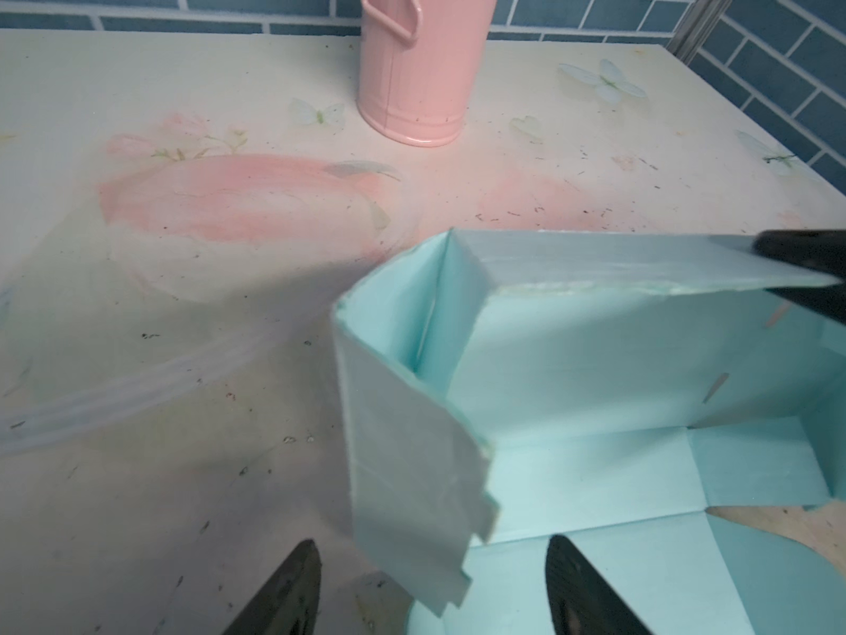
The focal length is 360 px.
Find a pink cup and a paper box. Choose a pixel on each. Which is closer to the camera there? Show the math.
Pink cup: pixel (421, 38), depth ~ 23.6 cm
Paper box: pixel (640, 393), depth ~ 16.9 cm
Compare the depths: 16.9 < 23.6
Closer to the camera: paper box
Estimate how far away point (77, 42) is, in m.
0.267
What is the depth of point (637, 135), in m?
0.399
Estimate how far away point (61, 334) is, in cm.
16.7
